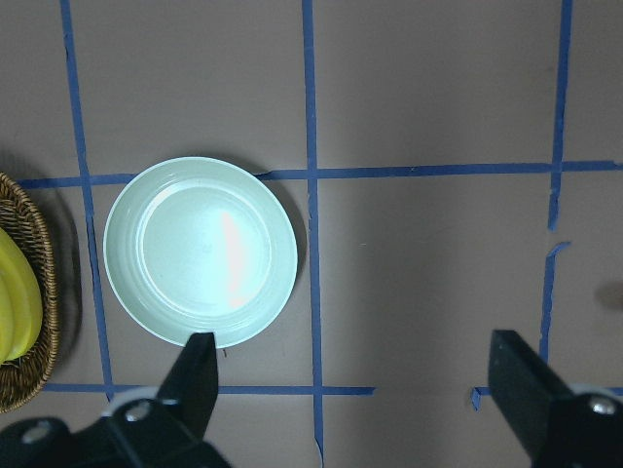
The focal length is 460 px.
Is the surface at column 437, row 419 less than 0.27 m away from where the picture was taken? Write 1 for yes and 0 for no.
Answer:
0
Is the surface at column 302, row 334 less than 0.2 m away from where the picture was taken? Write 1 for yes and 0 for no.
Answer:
0
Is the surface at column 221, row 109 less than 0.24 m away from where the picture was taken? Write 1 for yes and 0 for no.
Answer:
0
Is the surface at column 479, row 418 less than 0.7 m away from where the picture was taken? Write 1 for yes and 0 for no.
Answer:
1
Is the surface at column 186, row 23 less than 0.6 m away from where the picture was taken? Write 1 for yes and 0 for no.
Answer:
1
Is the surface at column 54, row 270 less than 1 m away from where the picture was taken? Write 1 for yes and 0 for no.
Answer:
1
